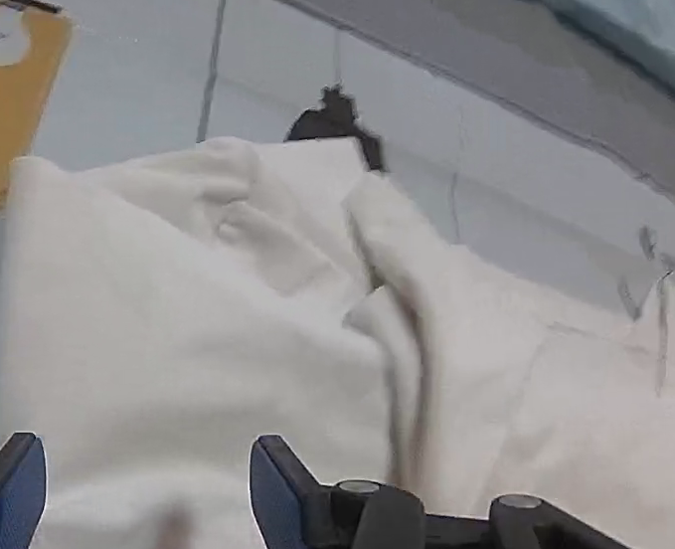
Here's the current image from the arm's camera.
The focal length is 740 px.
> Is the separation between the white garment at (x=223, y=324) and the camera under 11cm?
No
